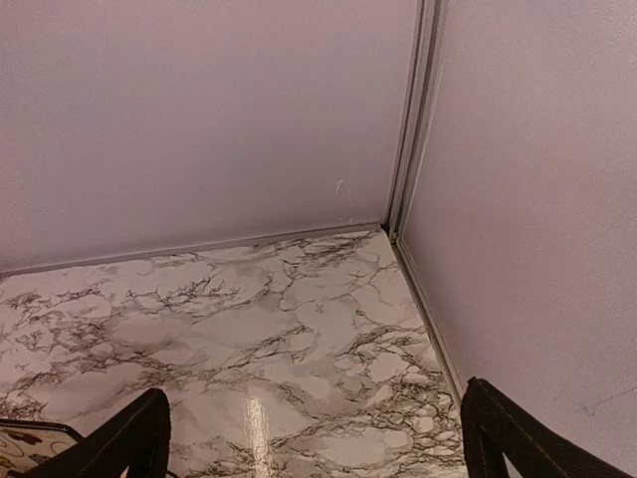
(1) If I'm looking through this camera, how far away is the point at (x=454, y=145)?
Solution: 423 mm.
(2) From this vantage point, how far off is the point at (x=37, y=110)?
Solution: 369 mm.
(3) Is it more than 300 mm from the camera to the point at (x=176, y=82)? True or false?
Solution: True.
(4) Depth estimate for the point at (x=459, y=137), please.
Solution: 407 mm.
